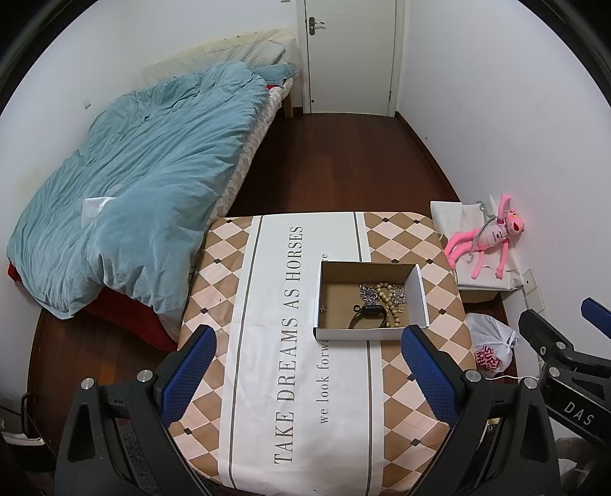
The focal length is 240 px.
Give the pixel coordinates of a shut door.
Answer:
(349, 57)

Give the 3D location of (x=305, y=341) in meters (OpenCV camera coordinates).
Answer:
(-0.002, 0.144, 0.394)

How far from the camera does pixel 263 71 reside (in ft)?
4.244

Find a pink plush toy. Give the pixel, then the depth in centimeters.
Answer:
[485,239], 73.7 centimeters

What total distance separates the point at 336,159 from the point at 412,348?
1.589 metres

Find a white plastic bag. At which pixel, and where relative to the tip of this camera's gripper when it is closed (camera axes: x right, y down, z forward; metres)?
(491, 345), offset (0.644, 0.268, 0.457)

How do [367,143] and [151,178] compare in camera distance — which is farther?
[367,143]

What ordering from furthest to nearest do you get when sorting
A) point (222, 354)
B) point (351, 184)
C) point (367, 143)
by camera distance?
1. point (367, 143)
2. point (351, 184)
3. point (222, 354)

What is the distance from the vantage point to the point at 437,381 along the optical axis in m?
0.071

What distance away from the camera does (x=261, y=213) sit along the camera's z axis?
47.99 inches

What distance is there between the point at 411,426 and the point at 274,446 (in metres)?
0.228

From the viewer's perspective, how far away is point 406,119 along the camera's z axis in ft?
5.774

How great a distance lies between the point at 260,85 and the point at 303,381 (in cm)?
138.4

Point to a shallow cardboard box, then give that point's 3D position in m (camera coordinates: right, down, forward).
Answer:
[369, 334], at (0.101, 0.120, 0.352)

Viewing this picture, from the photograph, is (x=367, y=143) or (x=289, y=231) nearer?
(x=289, y=231)

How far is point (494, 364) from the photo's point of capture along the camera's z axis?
0.537m

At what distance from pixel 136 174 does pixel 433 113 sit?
1773mm

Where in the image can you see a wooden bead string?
[387,298]

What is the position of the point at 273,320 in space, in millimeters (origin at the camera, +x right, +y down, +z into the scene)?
(-60, 113, 417)

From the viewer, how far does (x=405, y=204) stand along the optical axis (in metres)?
1.236

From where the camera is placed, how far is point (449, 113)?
1.041 meters

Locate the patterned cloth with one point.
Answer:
[275, 382]

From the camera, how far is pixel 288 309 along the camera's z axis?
431 millimetres
